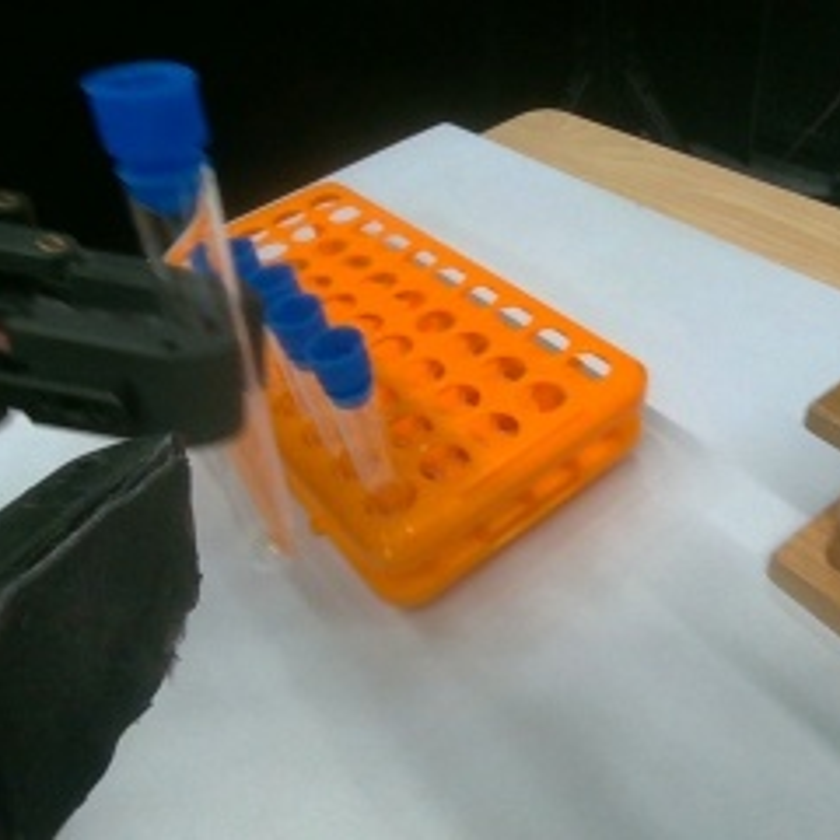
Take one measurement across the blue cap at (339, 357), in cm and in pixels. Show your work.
Actual size ≈ 2.2 cm
Endpoints: (331, 329), (353, 406)
Apparent size = √((353 - 331)² + (406 - 329)²) = 80 px
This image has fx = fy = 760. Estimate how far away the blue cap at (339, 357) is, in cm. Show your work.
Distance = focal length × actual size / apparent size = 760 × 2.2 / 80 = 20.9 cm
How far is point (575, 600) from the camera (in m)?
0.271
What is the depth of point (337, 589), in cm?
28.8
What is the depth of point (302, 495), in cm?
28.7
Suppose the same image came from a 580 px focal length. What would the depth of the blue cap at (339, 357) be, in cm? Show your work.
Distance = focal length × actual size / apparent size = 580 × 2.2 / 80 = 15.9 cm
